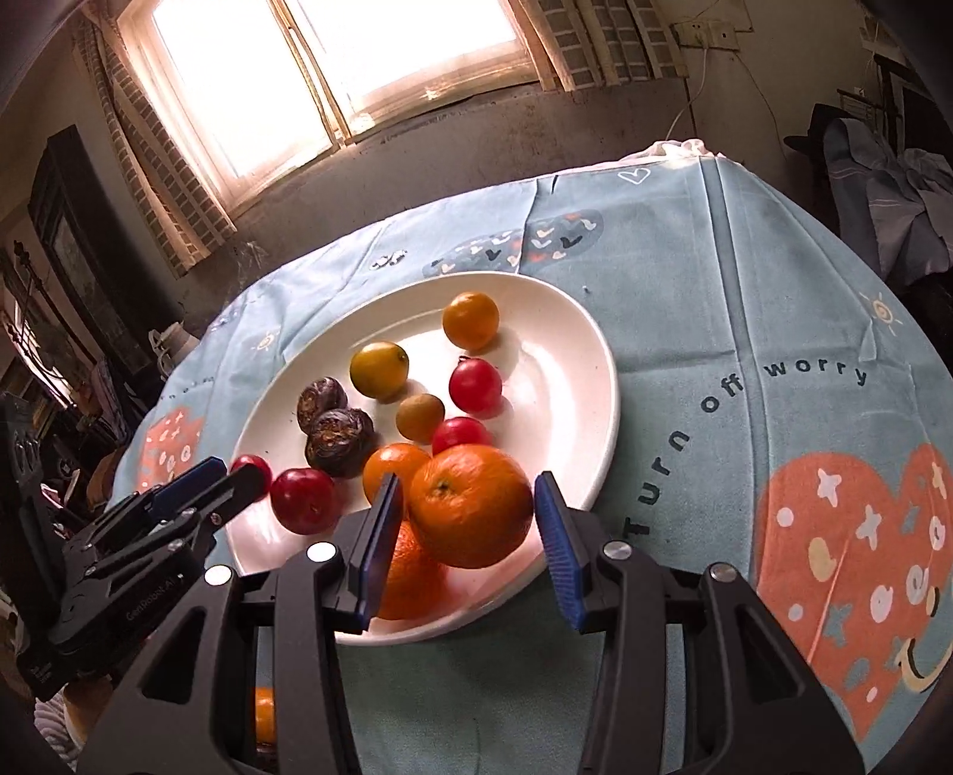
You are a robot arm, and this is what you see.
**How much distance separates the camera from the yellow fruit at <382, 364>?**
226 mm

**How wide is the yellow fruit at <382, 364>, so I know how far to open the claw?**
39 mm

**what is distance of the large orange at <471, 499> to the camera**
104 mm

